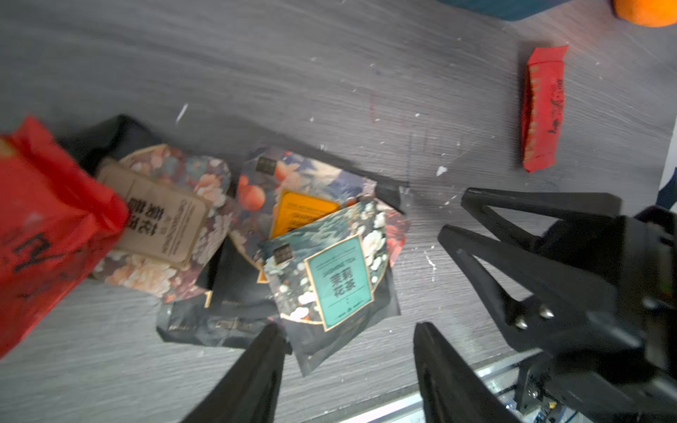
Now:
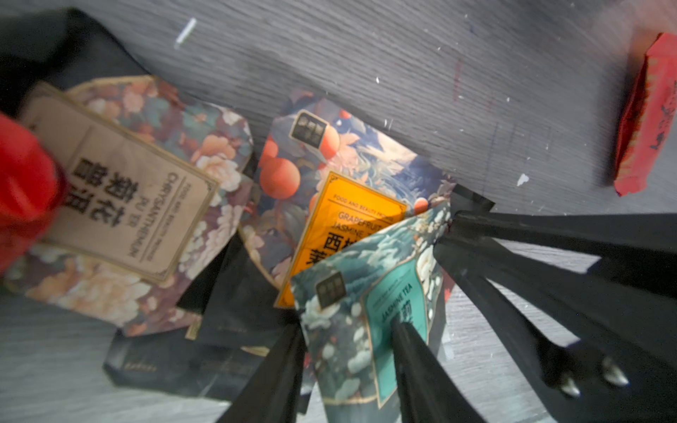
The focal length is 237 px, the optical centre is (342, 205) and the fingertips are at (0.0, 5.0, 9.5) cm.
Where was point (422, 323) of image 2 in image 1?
[365, 284]
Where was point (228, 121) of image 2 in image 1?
[213, 164]
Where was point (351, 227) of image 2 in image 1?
[302, 222]
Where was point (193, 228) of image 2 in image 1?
[198, 232]
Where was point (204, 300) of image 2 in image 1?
[211, 279]
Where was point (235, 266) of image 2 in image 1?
[228, 256]
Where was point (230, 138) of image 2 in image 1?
[216, 174]
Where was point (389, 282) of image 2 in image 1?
[333, 253]
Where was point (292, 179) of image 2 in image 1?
[260, 197]
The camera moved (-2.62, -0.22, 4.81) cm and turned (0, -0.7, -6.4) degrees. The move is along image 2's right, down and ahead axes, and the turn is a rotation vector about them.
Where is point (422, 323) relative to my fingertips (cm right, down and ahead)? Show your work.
Match in image 1: (365, 284)
Lens distortion: small
Corrected for the turn = (365, 284) rotated by (0, 0.7, 6.4) degrees = (359, 286)
Disparity in x = 359 - 422 = -63 px
Pixels from centre = 359 - 342 = 17 px
Depth = (focal length × move right - pixels from centre × move ahead) / disparity = (237 × (-2.62) - 17 × 4.81) / (-63) = (-620.94 - 81.77) / (-63) = -702.71 / (-63) = 11.2 cm
Right of the camera ≈ 3.8 cm
Down from the camera ≈ 5.2 cm
From the fingertips = (right, down, depth) - fingertips = (3.8, 5.2, 11.2) - (0.0, 5.0, 9.5) = (3.8, 0.2, 1.7) cm
Between the fingers? maybe
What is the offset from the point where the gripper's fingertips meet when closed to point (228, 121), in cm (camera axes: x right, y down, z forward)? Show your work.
Match in image 1: (213, 164)
Lens distortion: small
Corrected for the turn = (213, 164) rotated by (0, 0.7, 6.4) degrees = (222, 150)
Disparity in y = 150 - 121 = 29 px
Pixels from centre = 150 - 205 = -55 px
Depth = (focal length × move down - pixels from centre × move ahead) / disparity = (237 × (-0.22) - (-55) × 4.81) / 29 = (-52.14 - (-264.55)) / 29 = 212.41 / 29 = 7.3 cm
Right of the camera ≈ -3.5 cm
Down from the camera ≈ -2.4 cm
From the fingertips = (right, down, depth) - fingertips = (-3.5, -2.4, 7.3) - (0.0, 5.0, 9.5) = (-3.5, -7.4, -2.2) cm
Between the fingers? no
